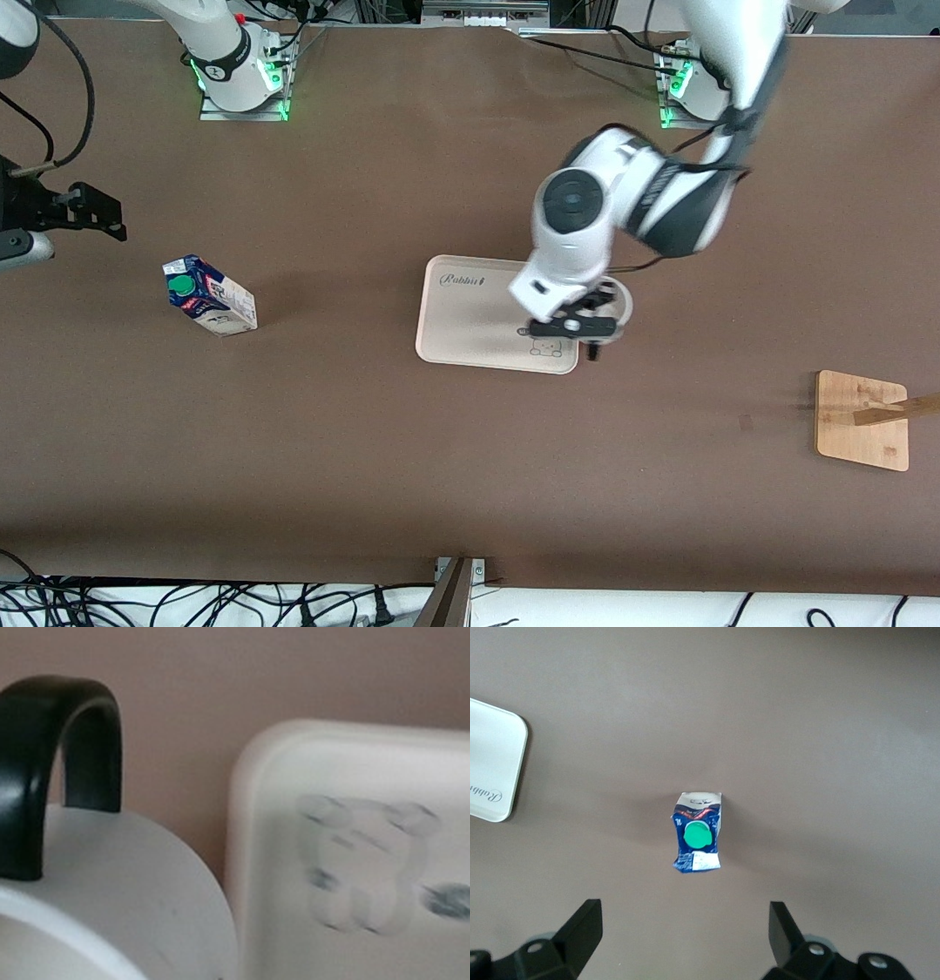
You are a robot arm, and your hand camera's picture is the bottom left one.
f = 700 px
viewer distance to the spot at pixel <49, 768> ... 14 centimetres.
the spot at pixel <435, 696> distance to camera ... 31 centimetres.
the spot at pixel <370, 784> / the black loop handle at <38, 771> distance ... 21 centimetres.
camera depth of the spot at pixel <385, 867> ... 33 centimetres.
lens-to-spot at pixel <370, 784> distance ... 32 centimetres.
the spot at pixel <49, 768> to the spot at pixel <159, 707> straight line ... 20 centimetres.
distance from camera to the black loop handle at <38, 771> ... 14 centimetres.
